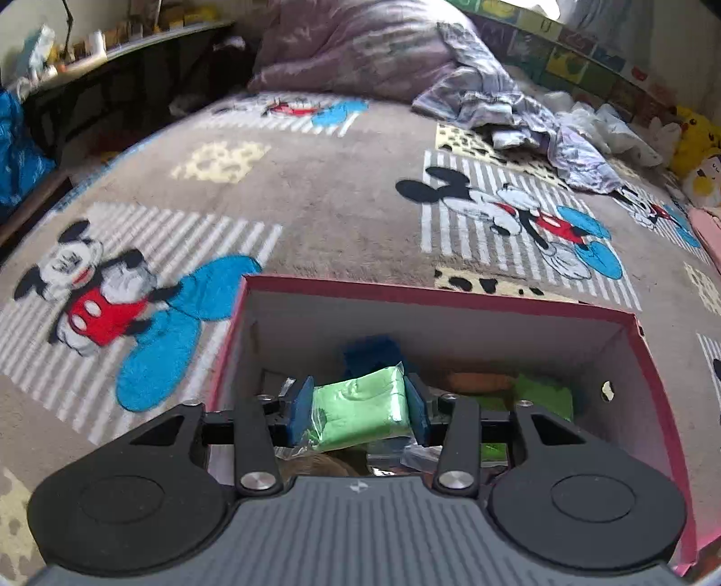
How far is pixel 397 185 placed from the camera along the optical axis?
464 mm

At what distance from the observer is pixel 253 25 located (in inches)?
41.76

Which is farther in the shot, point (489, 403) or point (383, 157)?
point (383, 157)

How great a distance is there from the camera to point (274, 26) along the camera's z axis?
75.9 cm

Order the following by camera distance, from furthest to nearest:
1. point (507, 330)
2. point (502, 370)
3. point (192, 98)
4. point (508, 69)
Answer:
point (192, 98) → point (508, 69) → point (502, 370) → point (507, 330)

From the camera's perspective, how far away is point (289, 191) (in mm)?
431

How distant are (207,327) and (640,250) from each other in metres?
0.689

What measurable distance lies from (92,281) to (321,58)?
0.783 meters

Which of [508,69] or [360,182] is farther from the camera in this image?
[508,69]

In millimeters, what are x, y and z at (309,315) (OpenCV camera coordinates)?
(-28, 9, 198)

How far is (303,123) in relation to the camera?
60.5 centimetres

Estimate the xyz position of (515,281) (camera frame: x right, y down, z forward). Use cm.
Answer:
(18.1, -2.1, 35.5)

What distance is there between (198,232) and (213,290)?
0.099 m

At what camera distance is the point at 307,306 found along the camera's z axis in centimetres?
19.3

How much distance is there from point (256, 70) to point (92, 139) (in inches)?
38.48

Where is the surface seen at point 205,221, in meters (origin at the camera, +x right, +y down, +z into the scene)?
(-0.186, -0.096, 0.376)

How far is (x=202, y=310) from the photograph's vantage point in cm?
29.1

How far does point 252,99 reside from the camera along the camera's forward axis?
714 mm

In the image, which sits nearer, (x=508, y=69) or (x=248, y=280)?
(x=248, y=280)

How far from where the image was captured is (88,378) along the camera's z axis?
0.740 ft

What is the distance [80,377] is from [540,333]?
38.1 centimetres

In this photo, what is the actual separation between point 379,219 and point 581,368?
0.281m

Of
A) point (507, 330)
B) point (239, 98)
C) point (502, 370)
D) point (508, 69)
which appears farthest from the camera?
point (508, 69)
